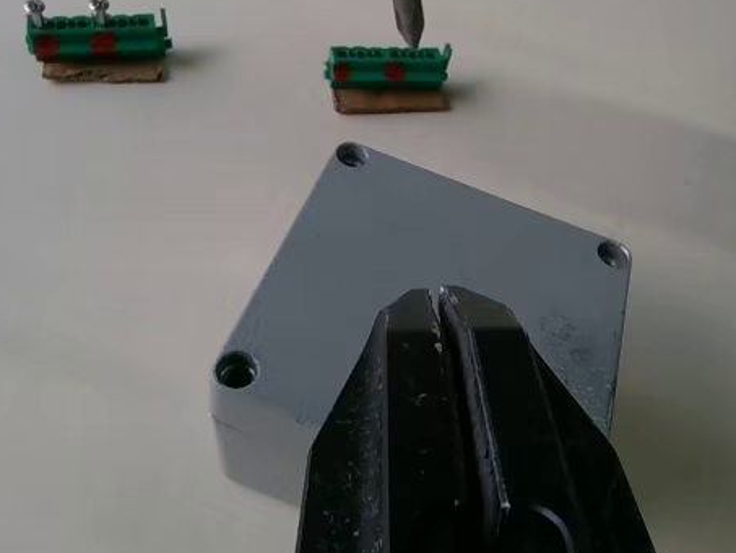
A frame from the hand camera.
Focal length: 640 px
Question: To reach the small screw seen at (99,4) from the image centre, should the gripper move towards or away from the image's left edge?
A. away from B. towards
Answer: B. towards

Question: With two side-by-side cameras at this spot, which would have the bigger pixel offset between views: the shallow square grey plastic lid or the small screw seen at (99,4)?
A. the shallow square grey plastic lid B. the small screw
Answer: A. the shallow square grey plastic lid

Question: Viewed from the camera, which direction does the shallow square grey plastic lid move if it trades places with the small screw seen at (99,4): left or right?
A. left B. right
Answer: A. left

